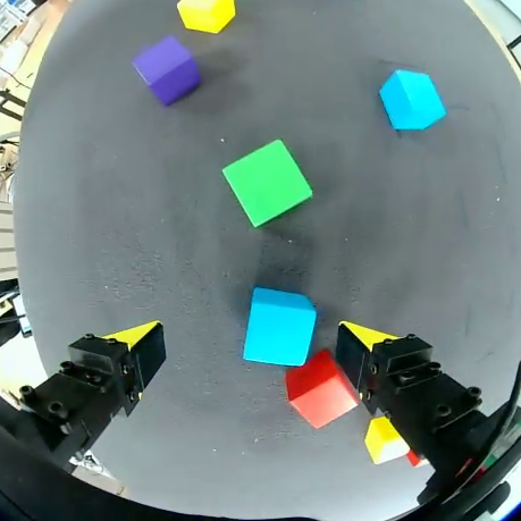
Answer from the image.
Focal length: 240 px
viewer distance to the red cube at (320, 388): 100 mm.
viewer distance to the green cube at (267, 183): 100 mm.
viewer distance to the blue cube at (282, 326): 99 mm.
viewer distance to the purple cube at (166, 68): 102 mm.
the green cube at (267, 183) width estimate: 30 mm.
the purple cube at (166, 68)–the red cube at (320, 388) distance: 190 mm.
